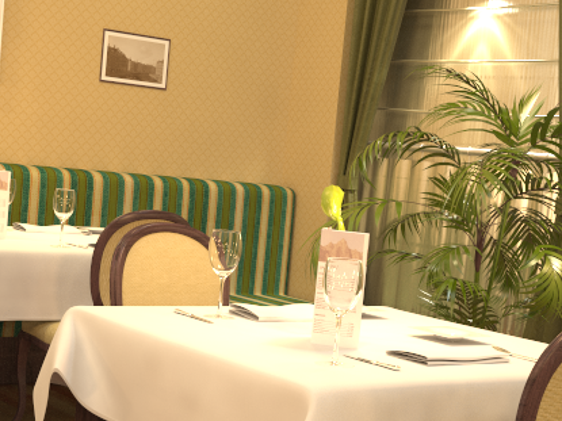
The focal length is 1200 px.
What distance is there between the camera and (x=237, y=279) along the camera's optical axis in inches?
285

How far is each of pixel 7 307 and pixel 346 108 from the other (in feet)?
10.3

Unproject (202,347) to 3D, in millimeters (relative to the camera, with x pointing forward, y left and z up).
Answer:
(2637, 173, -301)

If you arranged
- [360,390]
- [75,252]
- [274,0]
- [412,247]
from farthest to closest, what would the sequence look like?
1. [274,0]
2. [412,247]
3. [75,252]
4. [360,390]

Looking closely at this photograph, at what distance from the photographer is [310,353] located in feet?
8.80

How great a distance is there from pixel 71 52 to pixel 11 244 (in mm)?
2202

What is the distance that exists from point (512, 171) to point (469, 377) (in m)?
2.80

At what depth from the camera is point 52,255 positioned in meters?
4.63

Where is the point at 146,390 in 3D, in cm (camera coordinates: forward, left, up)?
(276, 31, -42)

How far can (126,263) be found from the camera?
3.64 meters

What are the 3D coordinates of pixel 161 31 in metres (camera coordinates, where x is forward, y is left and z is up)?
(6.99, 0.68, 1.03)

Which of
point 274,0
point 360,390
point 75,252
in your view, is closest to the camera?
point 360,390

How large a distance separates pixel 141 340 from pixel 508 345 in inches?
38.4

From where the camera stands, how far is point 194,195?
7.00m

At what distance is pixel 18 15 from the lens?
6456 mm

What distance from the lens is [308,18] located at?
7483mm

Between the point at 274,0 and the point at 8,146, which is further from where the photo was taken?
the point at 274,0

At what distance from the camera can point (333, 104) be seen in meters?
7.24

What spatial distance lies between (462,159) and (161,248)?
10.8 ft

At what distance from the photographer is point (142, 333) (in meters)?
2.80

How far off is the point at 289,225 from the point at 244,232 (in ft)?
1.12

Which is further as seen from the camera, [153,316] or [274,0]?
[274,0]

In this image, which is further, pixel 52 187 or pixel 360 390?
pixel 52 187
